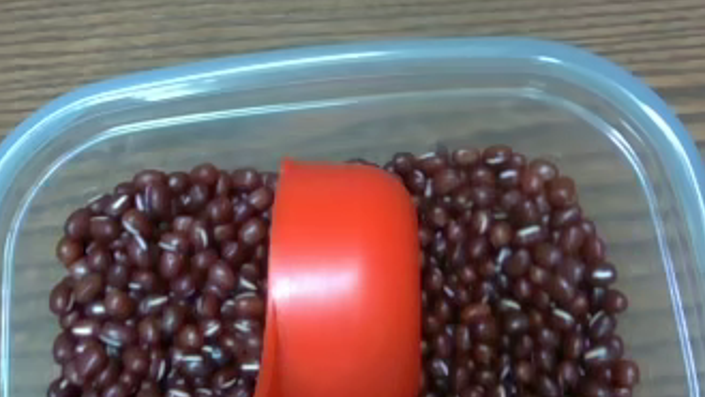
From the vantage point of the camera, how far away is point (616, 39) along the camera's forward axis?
9.53 inches

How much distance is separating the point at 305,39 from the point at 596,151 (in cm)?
11.0

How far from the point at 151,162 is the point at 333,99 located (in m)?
0.051

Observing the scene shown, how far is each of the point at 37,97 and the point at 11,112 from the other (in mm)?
10

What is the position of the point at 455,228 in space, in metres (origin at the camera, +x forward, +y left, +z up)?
(0.179, -0.025, -0.008)

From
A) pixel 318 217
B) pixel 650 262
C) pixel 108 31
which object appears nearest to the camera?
pixel 318 217

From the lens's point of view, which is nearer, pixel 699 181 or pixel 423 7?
pixel 699 181

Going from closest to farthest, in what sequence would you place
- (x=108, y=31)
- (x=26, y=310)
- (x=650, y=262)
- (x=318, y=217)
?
(x=318, y=217), (x=26, y=310), (x=650, y=262), (x=108, y=31)

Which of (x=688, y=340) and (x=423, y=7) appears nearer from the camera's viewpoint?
(x=688, y=340)

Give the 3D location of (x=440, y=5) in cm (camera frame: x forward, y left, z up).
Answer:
(24.5, -2.9, 6.4)

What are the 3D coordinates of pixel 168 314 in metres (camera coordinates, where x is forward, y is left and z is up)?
(0.161, 0.044, -0.028)

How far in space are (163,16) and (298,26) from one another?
0.047 metres

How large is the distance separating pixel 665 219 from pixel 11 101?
7.88 inches

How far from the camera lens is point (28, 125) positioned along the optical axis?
0.475ft

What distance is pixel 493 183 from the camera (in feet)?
0.589

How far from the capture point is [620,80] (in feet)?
0.503

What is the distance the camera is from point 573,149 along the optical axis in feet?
0.565

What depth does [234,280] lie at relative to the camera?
0.552ft

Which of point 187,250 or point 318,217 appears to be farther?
point 187,250

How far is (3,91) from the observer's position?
23.1 centimetres

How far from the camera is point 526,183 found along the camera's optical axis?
176 millimetres

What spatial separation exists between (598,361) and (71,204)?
0.128 metres

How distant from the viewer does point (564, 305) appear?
0.169m
